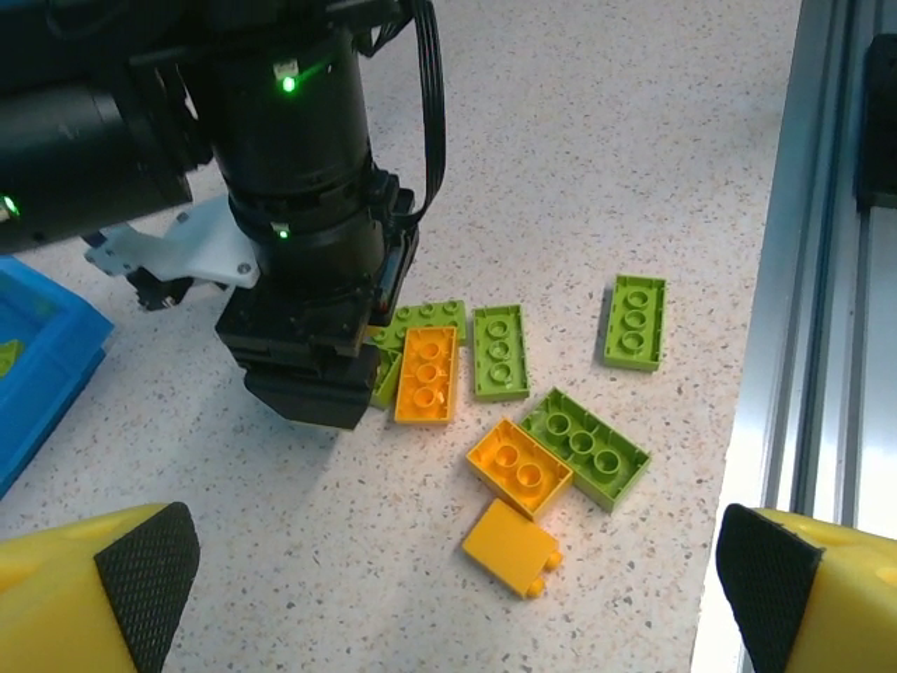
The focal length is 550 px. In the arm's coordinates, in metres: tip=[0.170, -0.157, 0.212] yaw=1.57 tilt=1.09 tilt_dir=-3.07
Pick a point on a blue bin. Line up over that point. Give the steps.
Blue bin: at (63, 332)
Going straight down, the gripper lands at: (523, 653)
Error right in the picture ≈ -0.282 m
Error up in the picture ≈ 0.178 m
Picture right, in the arm's axes = (cos(yaw), sin(yaw)) = (cos(1.57), sin(1.57)) = (0.001, 1.000)
Picture up, in the arm's axes = (-sin(yaw), cos(yaw)) = (-1.000, 0.001)
Move = error right · picture right + error up · picture up = -0.282 · (0.001, 1.000) + 0.178 · (-1.000, 0.001) = (-0.178, -0.282) m
Target = tip + move = (0.170, -0.157) + (-0.178, -0.282) = (-0.008, -0.439) m
Length of the move = √((-0.178)² + (-0.282)²) = 0.333 m
Lined up before moving (within 0.02 m)? 0.333 ≥ 0.02, so no
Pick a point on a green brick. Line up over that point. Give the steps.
Green brick: at (606, 461)
Going straight down, the gripper lands at: (523, 653)
Error right in the picture ≈ 0.051 m
Error up in the picture ≈ 0.087 m
Picture right, in the arm's axes = (cos(yaw), sin(yaw)) = (cos(1.57), sin(1.57)) = (0.001, 1.000)
Picture up, in the arm's axes = (-sin(yaw), cos(yaw)) = (-1.000, 0.001)
Move = error right · picture right + error up · picture up = 0.051 · (0.001, 1.000) + 0.087 · (-1.000, 0.001) = (-0.087, 0.051) m
Target = tip + move = (0.170, -0.157) + (-0.087, 0.051) = (0.083, -0.106) m
Length of the move = √((-0.087)² + 0.051²) = 0.101 m
Lined up before moving (within 0.02 m)? 0.101 ≥ 0.02, so no
